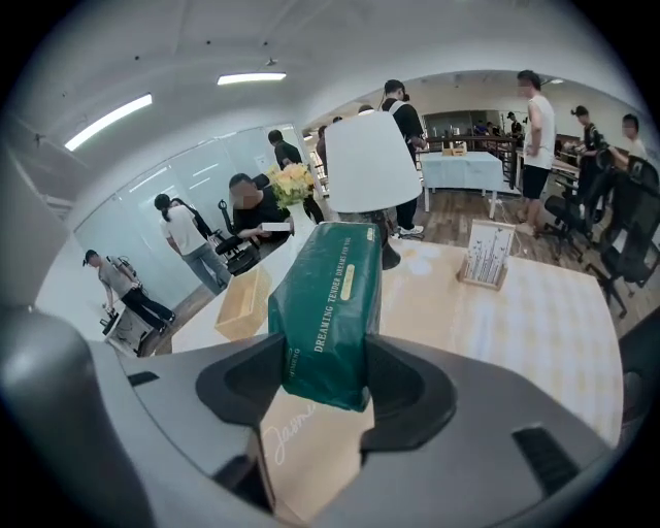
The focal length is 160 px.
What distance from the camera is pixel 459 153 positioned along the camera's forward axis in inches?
56.61

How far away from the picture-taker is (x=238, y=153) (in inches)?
100.40

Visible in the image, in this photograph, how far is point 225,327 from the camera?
31.9 cm

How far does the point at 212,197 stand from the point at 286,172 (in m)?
3.042

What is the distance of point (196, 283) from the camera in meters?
2.534

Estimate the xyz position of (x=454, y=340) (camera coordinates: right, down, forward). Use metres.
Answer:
(0.219, 0.142, 0.212)

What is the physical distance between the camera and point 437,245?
0.416 metres

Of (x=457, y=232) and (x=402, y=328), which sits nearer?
(x=402, y=328)

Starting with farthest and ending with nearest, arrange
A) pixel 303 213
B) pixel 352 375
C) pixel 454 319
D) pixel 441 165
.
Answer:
pixel 441 165 > pixel 303 213 > pixel 454 319 > pixel 352 375

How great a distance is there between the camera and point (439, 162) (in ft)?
4.781

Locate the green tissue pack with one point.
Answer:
[327, 309]

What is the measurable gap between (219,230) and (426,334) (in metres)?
3.168

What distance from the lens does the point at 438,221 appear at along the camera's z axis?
5.750 feet

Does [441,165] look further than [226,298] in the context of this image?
Yes

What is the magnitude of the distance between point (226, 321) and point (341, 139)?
0.464 metres

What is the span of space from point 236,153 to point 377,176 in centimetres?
360.6

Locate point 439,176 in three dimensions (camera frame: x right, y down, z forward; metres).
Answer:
(1.374, -1.032, 1.563)

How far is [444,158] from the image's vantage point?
1.450m
